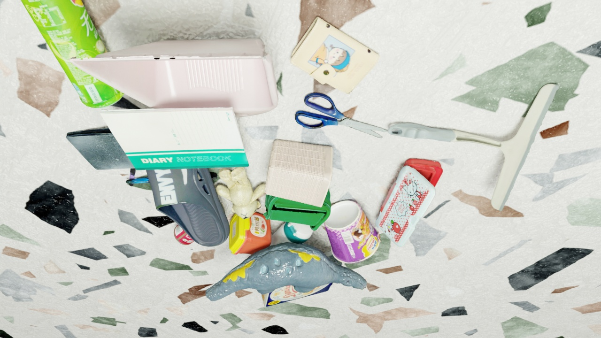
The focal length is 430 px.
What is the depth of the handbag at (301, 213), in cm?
88.2
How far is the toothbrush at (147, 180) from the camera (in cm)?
87.2
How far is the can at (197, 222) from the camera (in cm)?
95.1
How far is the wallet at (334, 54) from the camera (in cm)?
65.6
